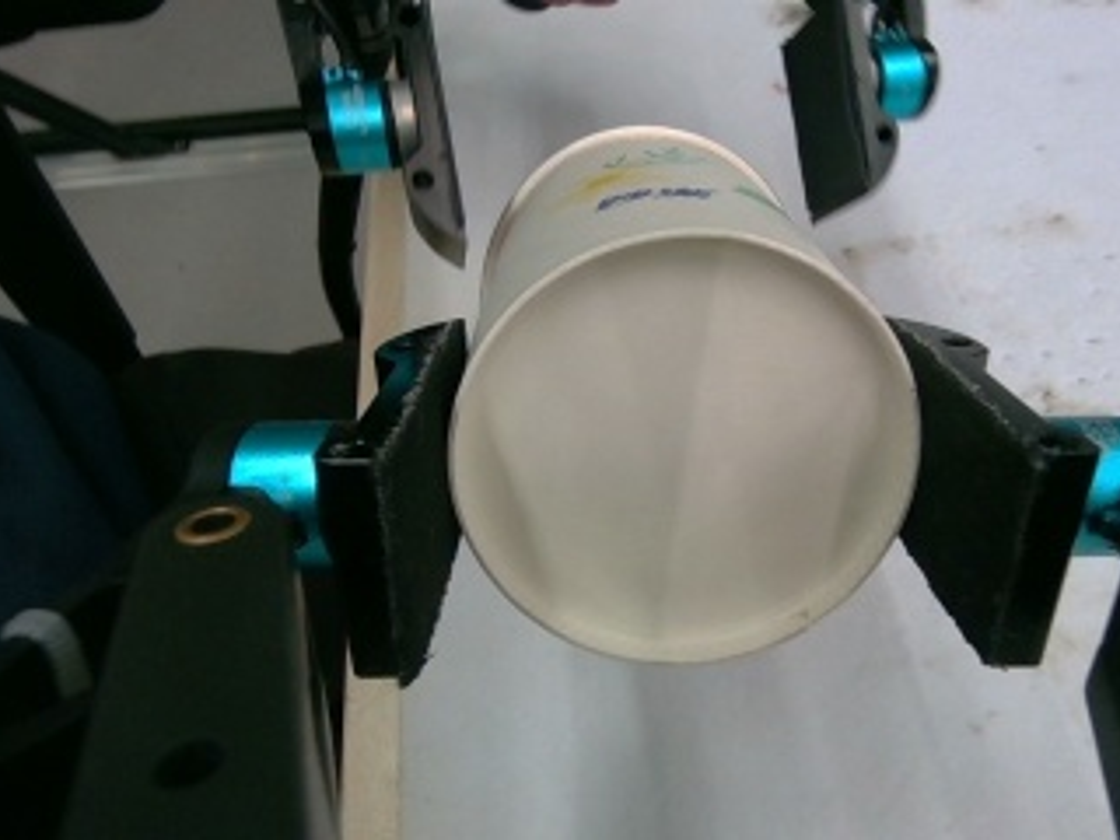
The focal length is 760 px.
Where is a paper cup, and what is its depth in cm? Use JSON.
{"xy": [687, 411], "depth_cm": 8.4}
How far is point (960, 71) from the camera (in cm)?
29.3
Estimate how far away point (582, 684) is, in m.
0.168
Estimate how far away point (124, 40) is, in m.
1.615
